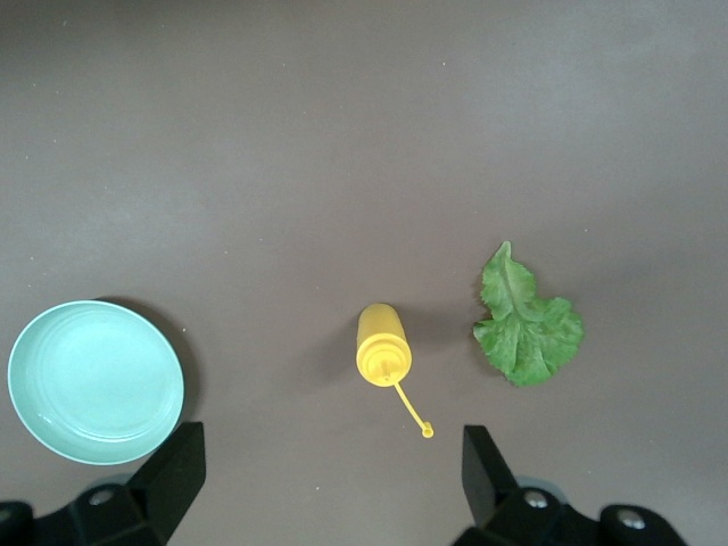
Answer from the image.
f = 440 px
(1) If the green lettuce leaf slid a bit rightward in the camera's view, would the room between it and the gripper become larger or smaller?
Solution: larger
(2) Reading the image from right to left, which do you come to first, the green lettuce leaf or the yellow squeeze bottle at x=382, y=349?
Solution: the green lettuce leaf
